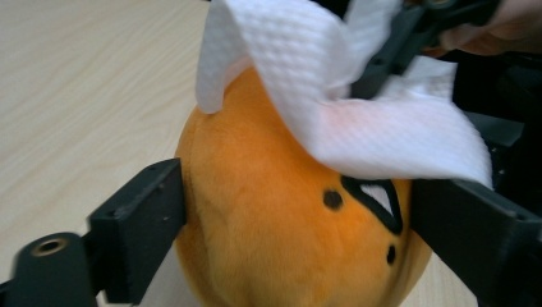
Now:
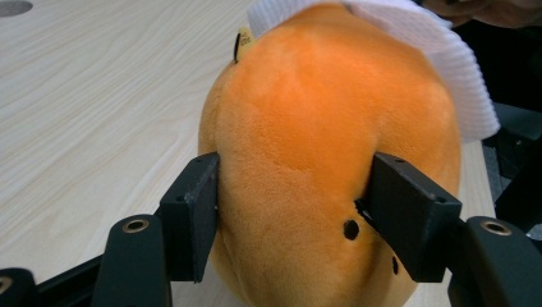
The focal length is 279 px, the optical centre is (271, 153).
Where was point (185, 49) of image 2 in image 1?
[137, 79]
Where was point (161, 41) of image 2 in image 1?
[111, 71]
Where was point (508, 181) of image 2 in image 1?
hidden
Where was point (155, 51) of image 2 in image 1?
[103, 83]
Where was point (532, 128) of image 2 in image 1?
[505, 135]
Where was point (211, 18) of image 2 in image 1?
[169, 44]
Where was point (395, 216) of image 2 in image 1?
on the gripper
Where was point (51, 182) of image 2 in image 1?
out of view
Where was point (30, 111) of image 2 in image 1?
out of view
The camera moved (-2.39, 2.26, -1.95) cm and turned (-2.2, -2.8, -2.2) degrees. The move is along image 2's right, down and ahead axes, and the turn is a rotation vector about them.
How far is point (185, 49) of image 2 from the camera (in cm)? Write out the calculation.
Same point in image 1: (137, 79)
Lens distortion: small
Corrected for the turn = (137, 79) rotated by (2.2, 2.8, 2.2) degrees = (155, 64)
Parallax in x = 155 - 185 = -30 px
Pixels from centre = 155 - 271 = -116 px
Depth = (focal length * move right - pixels from centre * move ahead) / parallax = (279 * (-2.39) - (-116) * (-1.95)) / (-30) = (-666.81 - 226.2) / (-30) = -893.01 / (-30) = 29.8 cm
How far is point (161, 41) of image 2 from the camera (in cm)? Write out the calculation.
Same point in image 1: (111, 71)
Lens distortion: small
Corrected for the turn = (111, 71) rotated by (2.2, 2.8, 2.2) degrees = (130, 56)
Parallax in x = 130 - 161 = -31 px
Pixels from centre = 130 - 271 = -141 px
Depth = (focal length * move right - pixels from centre * move ahead) / parallax = (279 * (-2.39) - (-141) * (-1.95)) / (-31) = (-666.81 - 274.95) / (-31) = -941.76 / (-31) = 30.4 cm
